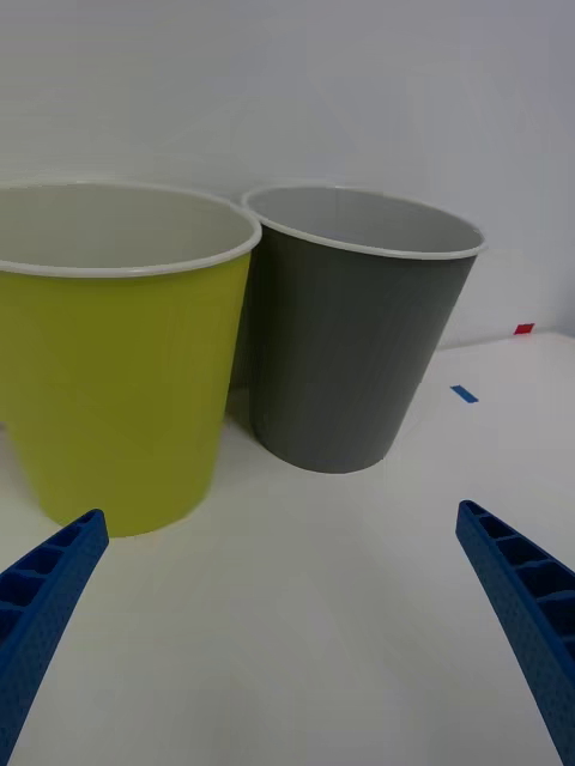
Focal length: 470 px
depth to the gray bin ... 14 inches
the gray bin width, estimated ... 7 inches
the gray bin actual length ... 11 inches
